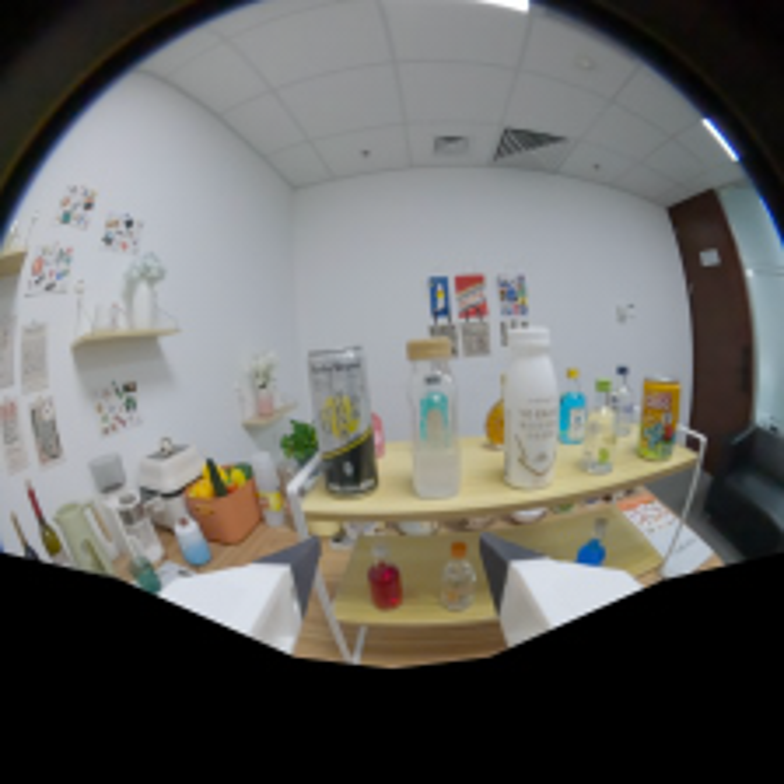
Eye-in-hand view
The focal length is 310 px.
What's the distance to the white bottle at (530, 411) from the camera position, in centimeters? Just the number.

24.8

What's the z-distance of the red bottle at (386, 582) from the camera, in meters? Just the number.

0.301

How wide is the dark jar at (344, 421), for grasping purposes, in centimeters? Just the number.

4.5

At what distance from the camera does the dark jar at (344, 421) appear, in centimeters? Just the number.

27.1

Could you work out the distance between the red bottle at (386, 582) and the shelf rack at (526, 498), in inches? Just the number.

7.2

